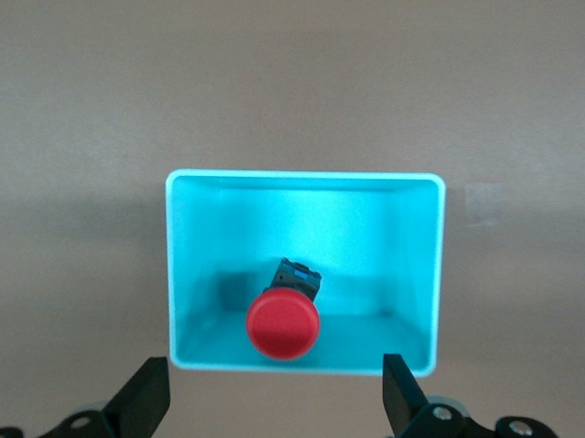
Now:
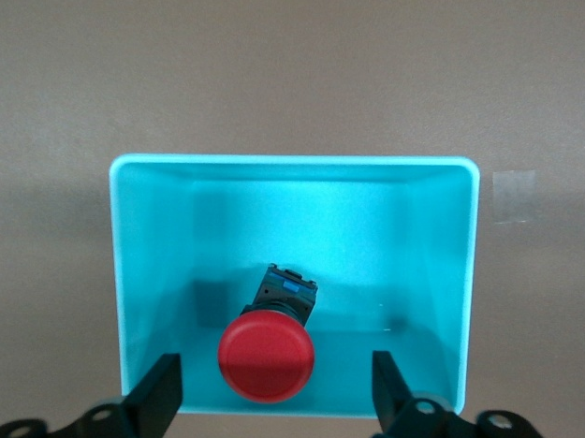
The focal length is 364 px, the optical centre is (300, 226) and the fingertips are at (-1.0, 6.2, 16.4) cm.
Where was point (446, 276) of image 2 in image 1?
[423, 270]
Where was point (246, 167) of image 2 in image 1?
[267, 180]
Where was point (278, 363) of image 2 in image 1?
[292, 329]
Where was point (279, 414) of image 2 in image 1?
[291, 370]
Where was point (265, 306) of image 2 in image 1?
[281, 287]
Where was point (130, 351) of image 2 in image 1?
[177, 323]
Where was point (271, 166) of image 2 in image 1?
[287, 178]
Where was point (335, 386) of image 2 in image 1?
[335, 352]
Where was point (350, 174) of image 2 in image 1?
[347, 185]
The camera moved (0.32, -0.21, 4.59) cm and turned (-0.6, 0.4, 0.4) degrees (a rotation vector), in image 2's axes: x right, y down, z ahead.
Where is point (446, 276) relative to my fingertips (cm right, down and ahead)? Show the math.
Match in image 1: (423, 270)
Lens distortion: small
Without the rotation = (423, 270) rotated by (0.6, -0.4, -0.4) degrees = (420, 265)
Disparity in x = 420 − 446 = -26 px
Pixels from centre = 420 − 300 = 120 px
Depth = (focal length × move right − pixels from centre × move ahead) / disparity = (364 × 0.32 − 120 × 4.59) / (-26) = (116.48 − 550.8) / (-26) = -434.32 / (-26) = 16.7 cm
Right of the camera = (x − centre x) × depth / focal length = (446 − 300) × 16.7 / 364 = 6.7 cm
Down from the camera = (y − centre y) × depth / focal length = (276 − 226) × 16.7 / 364 = 2.3 cm
Offset = (right, down, depth) − fingertips = (6.7, 2.3, 16.7) − (-1.0, 6.2, 16.4) = (7.7, -3.9, 0.3) cm
Between the fingers? no
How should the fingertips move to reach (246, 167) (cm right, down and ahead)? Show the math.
Match in image 1: (267, 180)
Lens distortion: small
Without the rotation = (267, 180) rotated by (0.6, -0.4, -0.4) degrees = (264, 176)
Disparity in x = 264 − 246 = 18 px
Pixels from centre = 264 − 300 = -36 px
Depth = (focal length × move right − pixels from centre × move ahead) / disparity = (364 × 0.32 − (-36) × 4.59) / 18 = (116.48 − (-165.24)) / 18 = 281.72 / 18 = 15.7 cm
Right of the camera = (x − centre x) × depth / focal length = (246 − 300) × 15.7 / 364 = -2.3 cm
Down from the camera = (y − centre y) × depth / focal length = (167 − 226) × 15.7 / 364 = -2.5 cm
Offset = (right, down, depth) − fingertips = (-2.3, -2.5, 15.7) − (-1.0, 6.2, 16.4) = (-1.3, -8.7, -0.7) cm
Between the fingers? no
